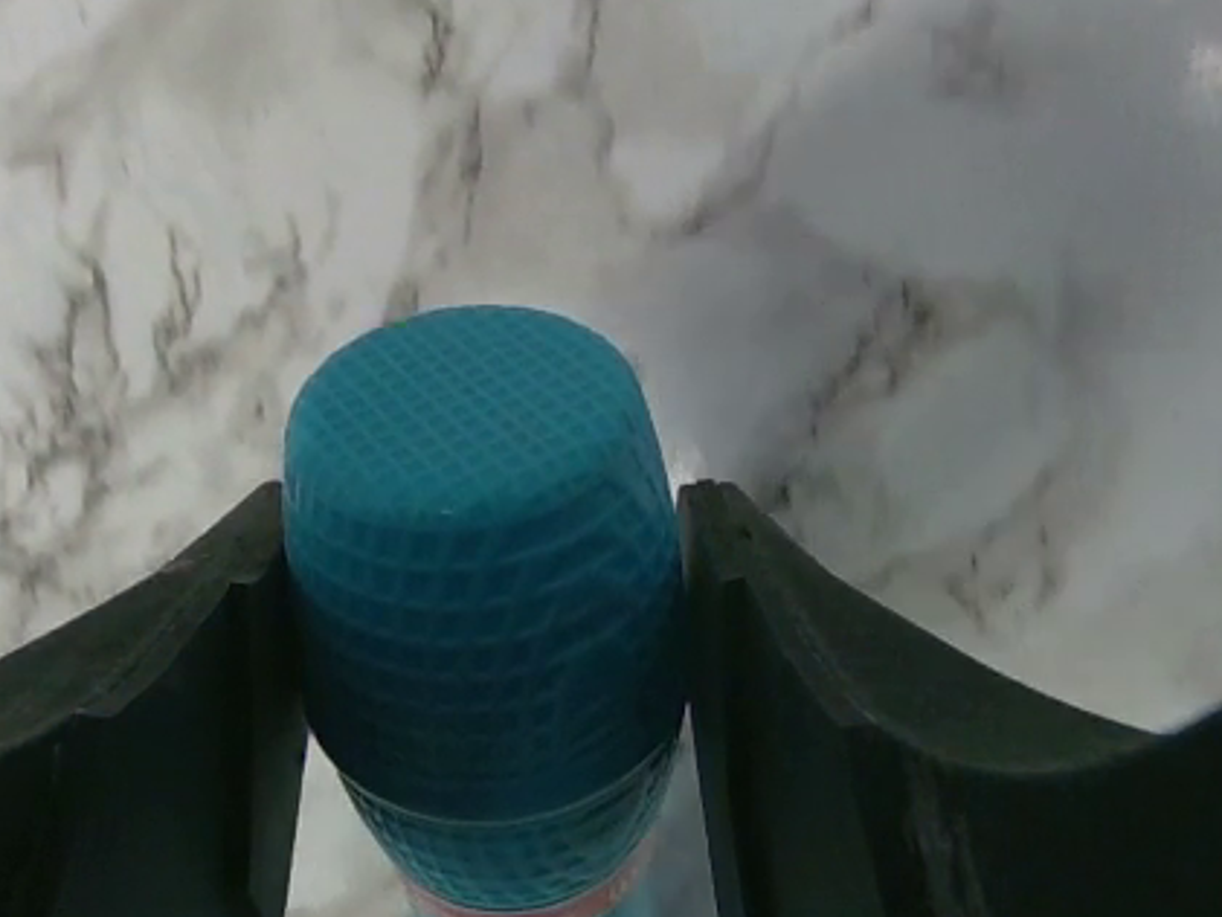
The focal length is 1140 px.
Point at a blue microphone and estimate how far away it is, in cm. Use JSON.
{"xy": [483, 552], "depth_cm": 10.9}
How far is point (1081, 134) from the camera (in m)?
0.174
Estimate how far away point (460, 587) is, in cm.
10.9
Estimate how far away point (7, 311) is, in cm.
27.1
